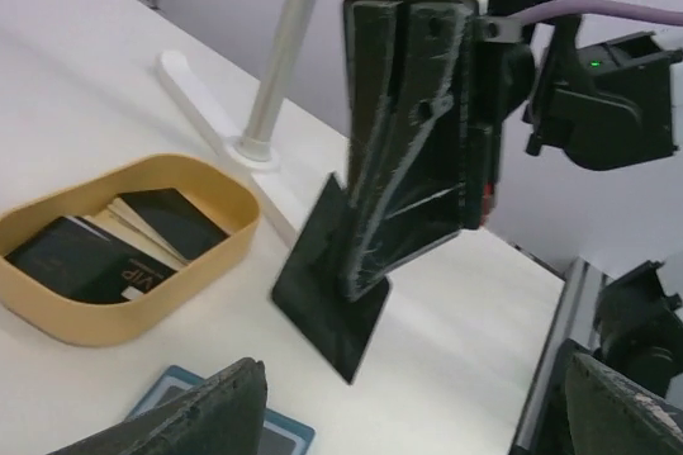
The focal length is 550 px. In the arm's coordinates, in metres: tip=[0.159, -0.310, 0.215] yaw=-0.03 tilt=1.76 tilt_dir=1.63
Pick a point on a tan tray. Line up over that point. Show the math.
Tan tray: pixel (79, 323)
Where the gripper would land: below the image
Error right in the image ~ -0.140 m
Error up in the image ~ 0.134 m
Image right, in the arm's axes = (cos(yaw), sin(yaw)) = (cos(-0.03), sin(-0.03)) = (1.000, -0.030)
Image up, in the arm's axes = (-sin(yaw), cos(yaw)) = (0.030, 1.000)
Move = error right * image right + error up * image up = -0.140 * (1.000, -0.030) + 0.134 * (0.030, 1.000) = (-0.136, 0.138) m
New position = tip + move = (0.159, -0.310) + (-0.136, 0.138) = (0.023, -0.172) m
Length of the move = sqrt((-0.136)**2 + 0.138**2) = 0.194 m
Lined up before moving (within 0.02 m)? 0.194 >= 0.02, so no
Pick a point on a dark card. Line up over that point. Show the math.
Dark card: pixel (161, 207)
Where the gripper would land: below the image
Error right in the image ~ -0.143 m
Error up in the image ~ 0.274 m
Image right, in the arm's axes = (cos(yaw), sin(yaw)) = (cos(-0.03), sin(-0.03)) = (1.000, -0.030)
Image up, in the arm's axes = (-sin(yaw), cos(yaw)) = (0.030, 1.000)
Move = error right * image right + error up * image up = -0.143 * (1.000, -0.030) + 0.274 * (0.030, 1.000) = (-0.135, 0.278) m
New position = tip + move = (0.159, -0.310) + (-0.135, 0.278) = (0.024, -0.032) m
Length of the move = sqrt((-0.135)**2 + 0.278**2) = 0.309 m
Lined up before moving (within 0.02 m)? 0.309 >= 0.02, so no
